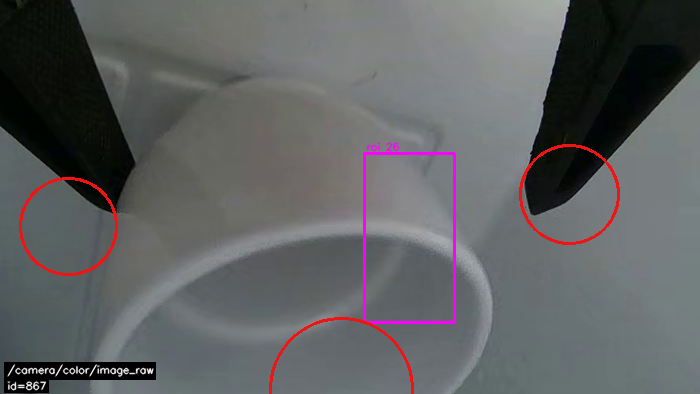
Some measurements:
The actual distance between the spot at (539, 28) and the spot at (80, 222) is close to 16.1 cm.
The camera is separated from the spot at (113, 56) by 13.6 cm.
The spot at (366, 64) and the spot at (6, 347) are 15.2 cm apart.
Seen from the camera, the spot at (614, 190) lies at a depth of 19.4 cm.
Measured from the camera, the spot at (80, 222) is 16.0 cm away.
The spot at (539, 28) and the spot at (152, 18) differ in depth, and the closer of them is the spot at (152, 18).
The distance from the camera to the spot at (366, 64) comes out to 15.9 cm.
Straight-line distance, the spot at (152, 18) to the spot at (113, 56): 1.5 cm.
